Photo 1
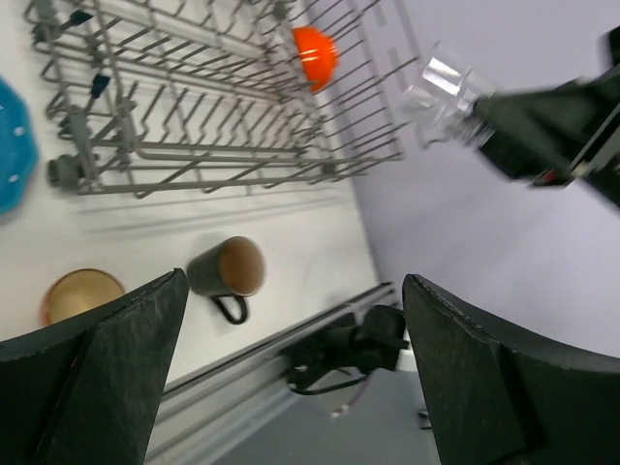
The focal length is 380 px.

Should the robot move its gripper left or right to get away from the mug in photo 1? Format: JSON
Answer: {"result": "right"}
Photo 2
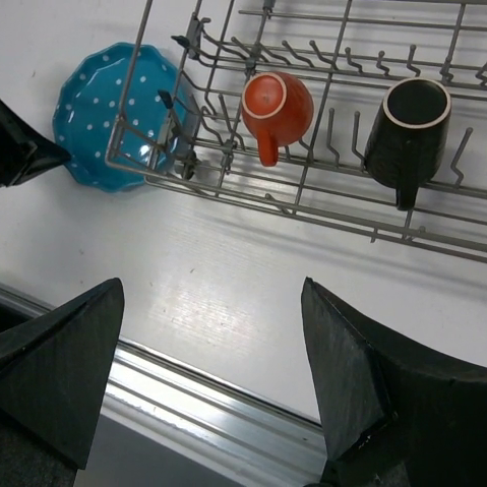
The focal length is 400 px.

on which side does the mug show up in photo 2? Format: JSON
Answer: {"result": "right"}
